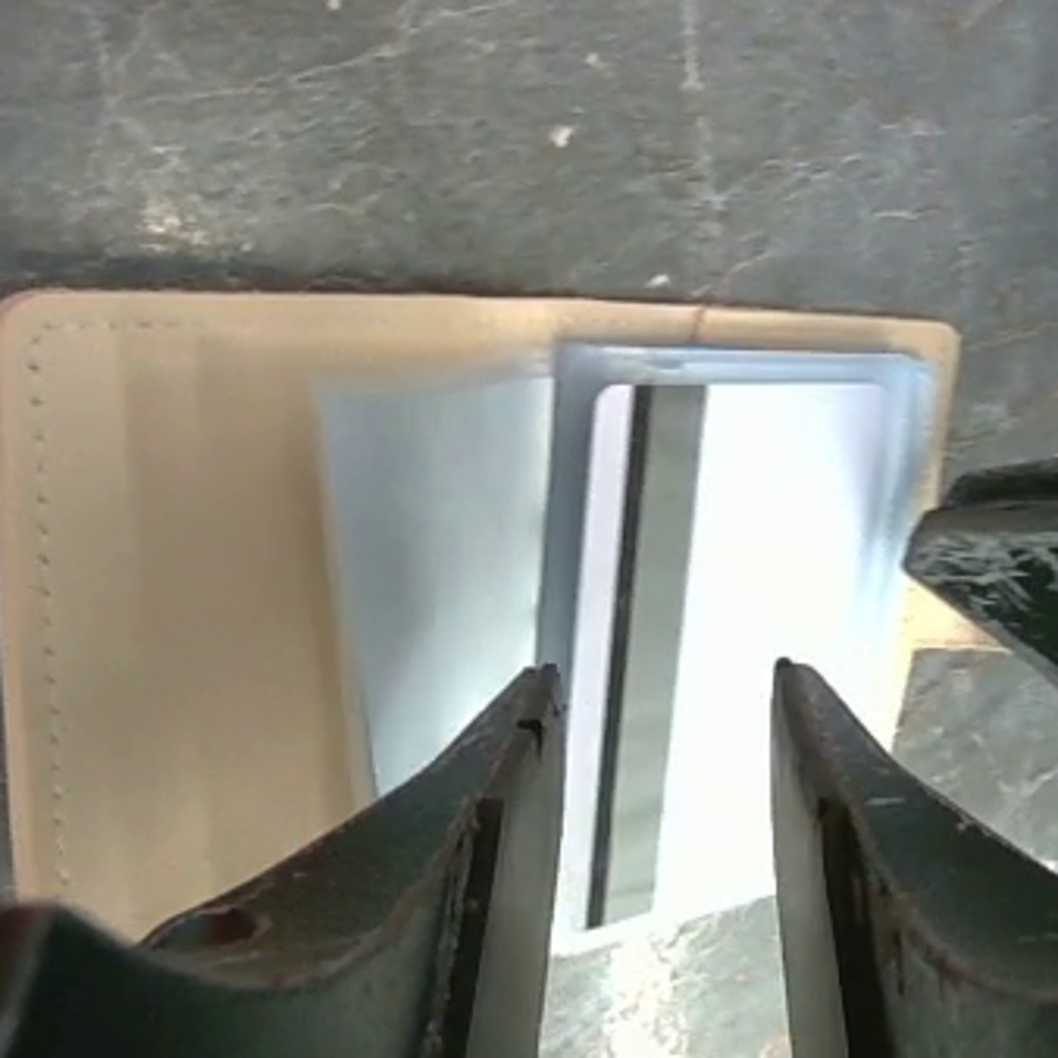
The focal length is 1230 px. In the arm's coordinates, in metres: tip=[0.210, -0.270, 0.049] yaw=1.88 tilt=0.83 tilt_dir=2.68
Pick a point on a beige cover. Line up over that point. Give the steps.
Beige cover: pixel (183, 721)
Where the gripper would land: (511, 616)
Error right in the image ≈ -0.045 m
Error up in the image ≈ -0.004 m
Image right, in the arm's axes = (cos(yaw), sin(yaw)) = (cos(1.88), sin(1.88)) = (-0.304, 0.953)
Image up, in the arm's axes = (-sin(yaw), cos(yaw)) = (-0.953, -0.304)
Move = error right × image right + error up × image up = -0.045 × (-0.304, 0.953) + (-0.004) × (-0.953, -0.304) = (0.017, -0.042) m
New position = tip + move = (0.210, -0.270) + (0.017, -0.042) = (0.227, -0.312) m
Distance to move = √(0.017² + (-0.042)²) = 0.045 m
Lined up before the move (within 0.02 m)? 0.045 ≥ 0.02, so no
